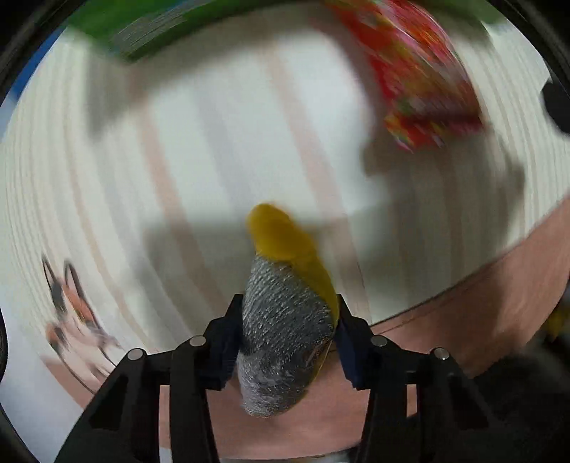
Question: So which is further, the surface at (424, 284) or the surface at (372, 336)?
Answer: The surface at (424, 284).

Question: Depth of the silver-and-yellow pouch located at (285, 320) from the viewer?
Answer: 0.087 m.

Question: I need the actual distance from the surface at (159, 188) to the silver-and-yellow pouch located at (285, 320), not the on-screen one.
Answer: 0.085 m.

Question: From the camera's viewpoint, is the surface at (212, 82) closer in than the surface at (419, 254)?
Answer: Yep.

